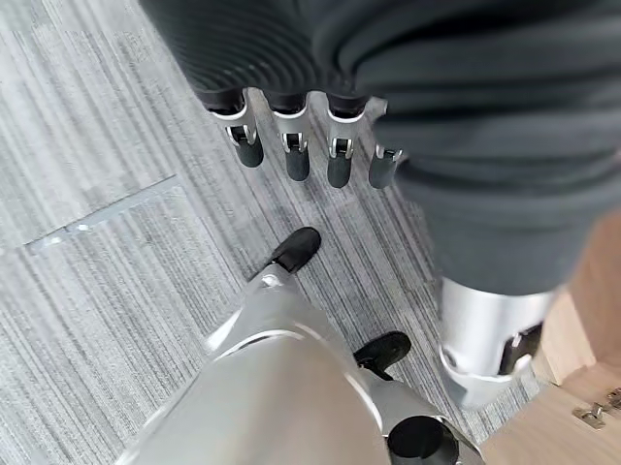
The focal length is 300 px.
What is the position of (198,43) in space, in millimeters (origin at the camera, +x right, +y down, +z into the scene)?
(-26, -46, 68)

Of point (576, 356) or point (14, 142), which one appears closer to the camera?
point (14, 142)

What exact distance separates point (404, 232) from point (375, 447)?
525mm

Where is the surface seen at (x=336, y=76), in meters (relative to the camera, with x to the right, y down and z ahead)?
(0.004, -0.040, 0.070)

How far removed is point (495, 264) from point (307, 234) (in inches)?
21.28

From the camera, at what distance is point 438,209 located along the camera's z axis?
2.55 inches

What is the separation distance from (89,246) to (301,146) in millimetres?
594

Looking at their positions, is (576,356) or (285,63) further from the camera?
(576,356)

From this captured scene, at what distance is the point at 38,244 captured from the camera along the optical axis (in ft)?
1.868

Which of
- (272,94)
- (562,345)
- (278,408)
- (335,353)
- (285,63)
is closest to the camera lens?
(285,63)

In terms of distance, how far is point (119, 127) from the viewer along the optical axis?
1.862 ft

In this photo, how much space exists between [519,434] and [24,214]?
3.479ft

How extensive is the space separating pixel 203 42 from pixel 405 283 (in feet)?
2.078

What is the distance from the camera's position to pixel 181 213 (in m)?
0.590

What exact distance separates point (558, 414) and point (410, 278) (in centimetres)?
39.2

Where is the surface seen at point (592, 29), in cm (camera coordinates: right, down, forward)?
(3.5, -2.8, 3.8)

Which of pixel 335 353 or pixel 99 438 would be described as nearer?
pixel 335 353

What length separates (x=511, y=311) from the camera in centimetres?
6.8

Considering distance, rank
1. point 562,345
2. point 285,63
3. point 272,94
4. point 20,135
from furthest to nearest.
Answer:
point 562,345 → point 20,135 → point 272,94 → point 285,63

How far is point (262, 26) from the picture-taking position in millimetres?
61

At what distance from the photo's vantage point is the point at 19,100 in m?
0.547

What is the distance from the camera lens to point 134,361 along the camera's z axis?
1.975 feet

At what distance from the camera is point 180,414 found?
0.500 feet
